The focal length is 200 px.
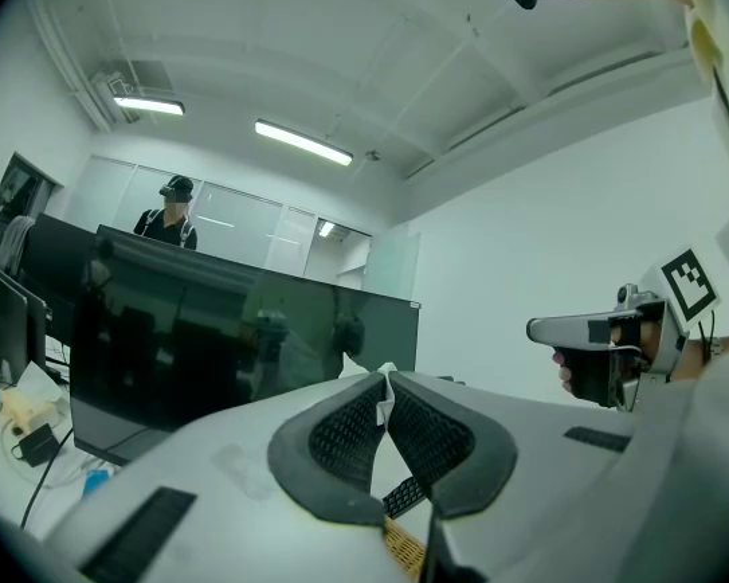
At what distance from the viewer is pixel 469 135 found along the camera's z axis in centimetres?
192.7

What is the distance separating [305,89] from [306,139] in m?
0.701

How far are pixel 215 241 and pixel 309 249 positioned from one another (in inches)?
48.51

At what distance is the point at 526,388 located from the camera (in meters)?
1.022

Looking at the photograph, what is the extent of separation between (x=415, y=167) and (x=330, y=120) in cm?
158.1

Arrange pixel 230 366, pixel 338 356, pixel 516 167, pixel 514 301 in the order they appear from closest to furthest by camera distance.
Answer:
1. pixel 230 366
2. pixel 338 356
3. pixel 514 301
4. pixel 516 167

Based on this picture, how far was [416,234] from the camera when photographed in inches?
96.05

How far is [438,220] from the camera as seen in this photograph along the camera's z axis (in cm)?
215.3

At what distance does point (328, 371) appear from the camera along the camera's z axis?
1.055 ft

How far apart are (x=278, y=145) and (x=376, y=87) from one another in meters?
1.613

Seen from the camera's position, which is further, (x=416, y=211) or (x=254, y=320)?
(x=416, y=211)

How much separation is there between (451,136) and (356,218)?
1.842m

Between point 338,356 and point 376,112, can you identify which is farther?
point 376,112

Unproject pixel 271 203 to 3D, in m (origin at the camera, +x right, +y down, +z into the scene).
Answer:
(-1.272, -1.169, 2.470)

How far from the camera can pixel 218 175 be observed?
2.143m

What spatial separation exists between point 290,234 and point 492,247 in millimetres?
2385

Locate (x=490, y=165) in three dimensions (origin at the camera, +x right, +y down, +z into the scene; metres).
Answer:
(1.352, -1.338, 1.692)

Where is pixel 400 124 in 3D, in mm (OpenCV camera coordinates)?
(452, -2194, 2118)

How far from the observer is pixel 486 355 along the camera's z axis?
1.340 meters

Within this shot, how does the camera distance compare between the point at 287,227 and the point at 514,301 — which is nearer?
the point at 514,301

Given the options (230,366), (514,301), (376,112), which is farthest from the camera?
(376,112)

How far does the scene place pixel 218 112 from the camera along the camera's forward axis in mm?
1959

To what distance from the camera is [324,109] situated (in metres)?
2.040
